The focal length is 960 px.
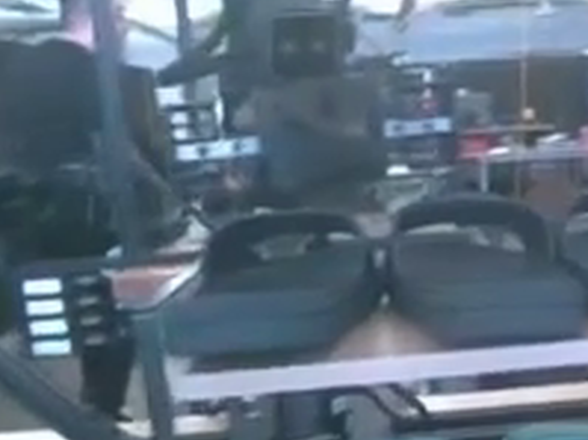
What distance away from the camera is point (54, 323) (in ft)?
7.15

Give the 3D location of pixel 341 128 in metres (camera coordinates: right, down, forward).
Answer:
(0.032, -0.056, 0.610)

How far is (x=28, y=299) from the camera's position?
219.8cm

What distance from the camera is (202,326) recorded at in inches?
18.89

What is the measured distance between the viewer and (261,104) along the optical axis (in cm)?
61.6

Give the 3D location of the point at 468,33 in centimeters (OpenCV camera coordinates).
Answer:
(81.5, -85.9, 450.1)

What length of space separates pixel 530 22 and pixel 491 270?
13.847 ft

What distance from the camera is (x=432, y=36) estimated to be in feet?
14.78

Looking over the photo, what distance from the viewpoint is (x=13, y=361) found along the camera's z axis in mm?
746

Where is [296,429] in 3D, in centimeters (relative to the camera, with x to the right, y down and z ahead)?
(0.3, 15.9, 73.5)

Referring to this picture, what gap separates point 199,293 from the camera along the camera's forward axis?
494mm

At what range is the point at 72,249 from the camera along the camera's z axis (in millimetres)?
2265

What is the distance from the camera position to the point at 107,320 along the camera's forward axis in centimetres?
214.4
